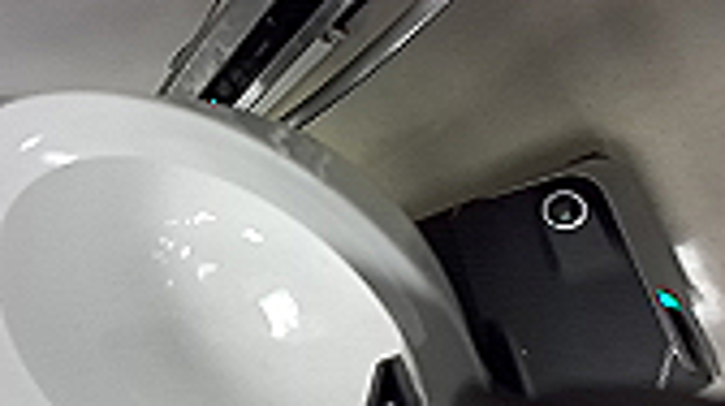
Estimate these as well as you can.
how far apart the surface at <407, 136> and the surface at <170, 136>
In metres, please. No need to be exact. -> Roughly 0.91 metres.
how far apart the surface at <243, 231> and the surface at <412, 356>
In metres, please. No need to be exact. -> Roughly 0.09 metres.
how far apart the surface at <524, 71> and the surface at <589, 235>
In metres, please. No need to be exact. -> Roughly 0.45 metres.
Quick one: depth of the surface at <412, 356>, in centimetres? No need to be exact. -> Depth: 13 centimetres.
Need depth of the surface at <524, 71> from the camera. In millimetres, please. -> Roughly 829 millimetres from the viewpoint.
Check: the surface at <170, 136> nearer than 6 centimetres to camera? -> Nope.
